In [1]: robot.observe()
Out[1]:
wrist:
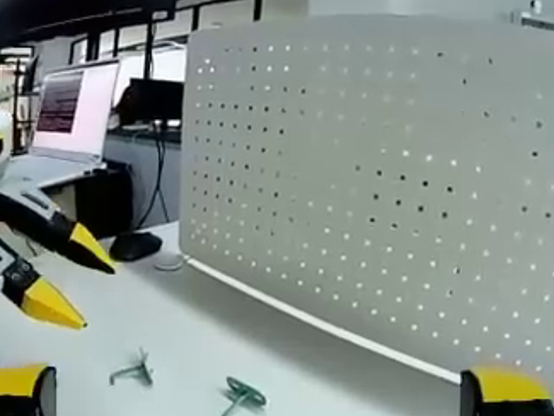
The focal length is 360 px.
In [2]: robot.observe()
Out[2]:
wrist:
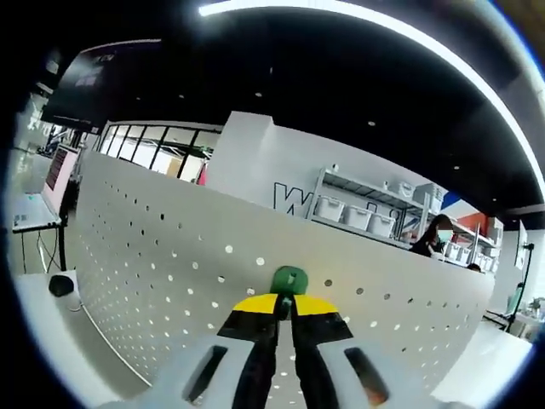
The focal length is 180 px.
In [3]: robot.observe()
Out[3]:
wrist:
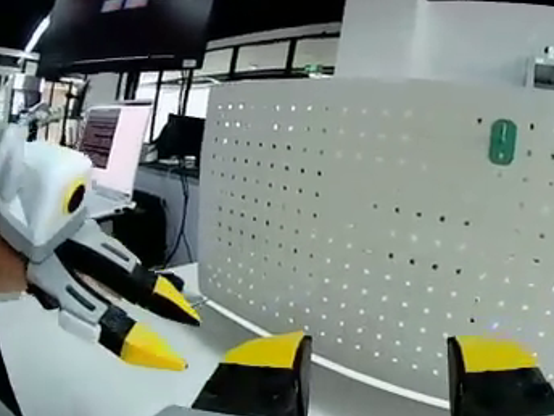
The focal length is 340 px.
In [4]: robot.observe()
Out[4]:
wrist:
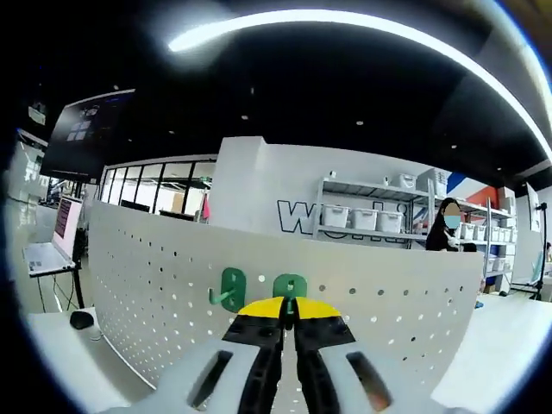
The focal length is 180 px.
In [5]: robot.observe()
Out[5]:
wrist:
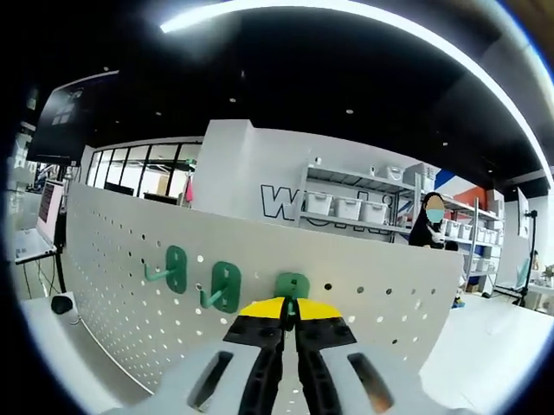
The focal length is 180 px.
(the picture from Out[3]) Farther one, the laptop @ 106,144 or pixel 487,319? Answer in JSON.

{"value": "laptop @ 106,144"}

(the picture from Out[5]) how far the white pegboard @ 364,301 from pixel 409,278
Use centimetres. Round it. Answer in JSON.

{"value_cm": 4}

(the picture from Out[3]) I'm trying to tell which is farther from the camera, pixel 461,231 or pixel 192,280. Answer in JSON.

{"value": "pixel 192,280"}

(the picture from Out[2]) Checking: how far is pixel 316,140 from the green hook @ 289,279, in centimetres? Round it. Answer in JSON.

{"value_cm": 288}

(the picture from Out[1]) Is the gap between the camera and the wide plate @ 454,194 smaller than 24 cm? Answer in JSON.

{"value": false}

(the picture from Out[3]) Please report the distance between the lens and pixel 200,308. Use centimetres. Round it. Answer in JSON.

{"value_cm": 56}

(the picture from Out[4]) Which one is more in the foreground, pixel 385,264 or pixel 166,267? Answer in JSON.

{"value": "pixel 385,264"}

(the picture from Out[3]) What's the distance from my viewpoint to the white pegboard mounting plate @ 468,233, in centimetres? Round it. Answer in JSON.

{"value_cm": 29}

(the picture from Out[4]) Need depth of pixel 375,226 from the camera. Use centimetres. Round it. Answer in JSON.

{"value_cm": 197}

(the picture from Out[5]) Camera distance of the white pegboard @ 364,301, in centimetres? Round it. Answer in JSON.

{"value_cm": 12}

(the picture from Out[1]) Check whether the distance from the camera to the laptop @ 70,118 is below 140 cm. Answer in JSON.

{"value": true}

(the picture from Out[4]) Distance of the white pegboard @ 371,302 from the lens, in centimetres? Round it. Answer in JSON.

{"value_cm": 13}

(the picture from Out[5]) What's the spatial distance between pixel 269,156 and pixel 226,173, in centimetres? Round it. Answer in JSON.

{"value_cm": 71}

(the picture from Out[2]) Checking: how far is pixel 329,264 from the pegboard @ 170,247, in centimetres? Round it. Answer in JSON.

{"value_cm": 13}

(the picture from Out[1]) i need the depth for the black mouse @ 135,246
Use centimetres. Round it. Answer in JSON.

{"value_cm": 58}

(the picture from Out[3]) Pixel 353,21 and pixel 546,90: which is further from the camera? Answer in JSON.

{"value": "pixel 353,21"}

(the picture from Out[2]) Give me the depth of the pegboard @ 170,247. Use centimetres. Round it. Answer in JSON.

{"value_cm": 14}

